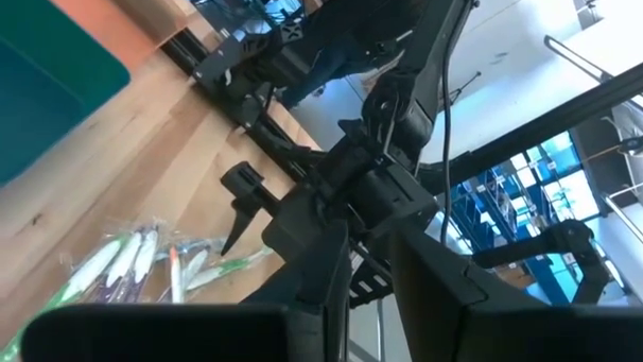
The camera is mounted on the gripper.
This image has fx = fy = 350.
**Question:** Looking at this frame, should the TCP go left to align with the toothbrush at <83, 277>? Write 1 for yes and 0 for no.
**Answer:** 1

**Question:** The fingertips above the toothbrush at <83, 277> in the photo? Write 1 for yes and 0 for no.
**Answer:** 1

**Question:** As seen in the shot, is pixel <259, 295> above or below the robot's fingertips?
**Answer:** below

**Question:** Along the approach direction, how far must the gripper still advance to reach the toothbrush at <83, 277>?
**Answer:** 13.7 cm

